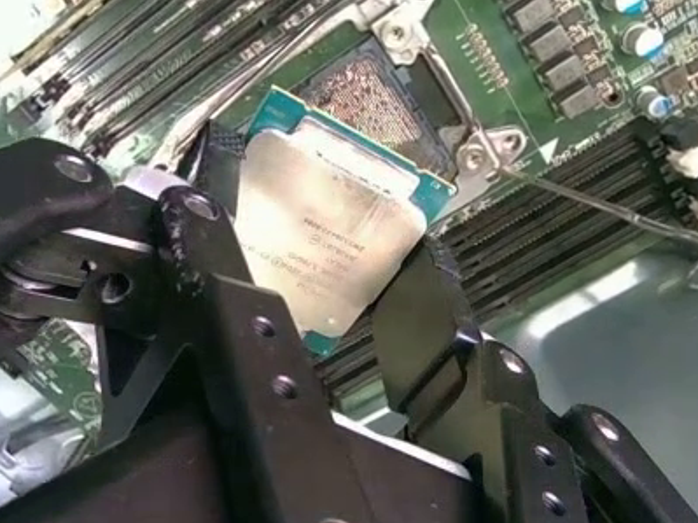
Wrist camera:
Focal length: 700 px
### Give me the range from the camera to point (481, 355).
Point (481, 355) sits 12.5 centimeters from the camera.

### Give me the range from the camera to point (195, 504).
Point (195, 504) sits 6.9 centimeters from the camera.

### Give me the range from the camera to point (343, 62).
Point (343, 62) sits 20.1 centimeters from the camera.

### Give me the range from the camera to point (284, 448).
Point (284, 448) sits 7.2 centimeters from the camera.

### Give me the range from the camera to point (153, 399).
Point (153, 399) sits 9.3 centimeters from the camera.

